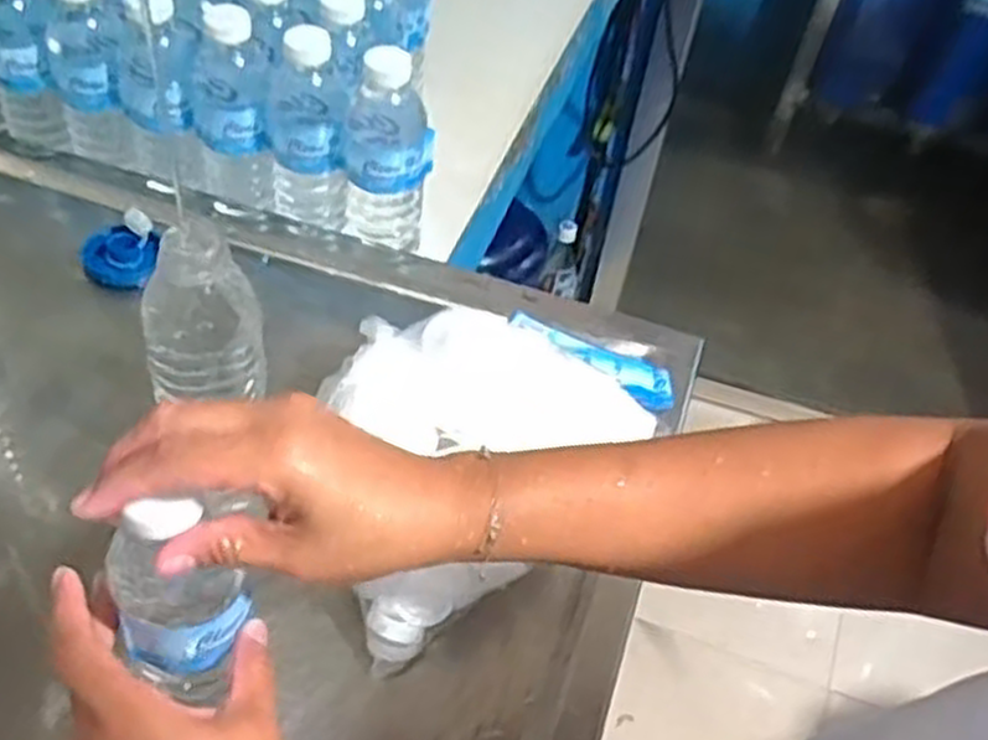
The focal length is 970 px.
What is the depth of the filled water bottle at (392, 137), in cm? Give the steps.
Edges: (395, 45), (376, 246)
Physical size ≈ 14.4 cm
Apparent size = √((395 - 376)² + (246 - 45)²) = 202 px
Depth = focal length × physical size / apparent size = 970 × 14.4 / 202 = 69.1 cm
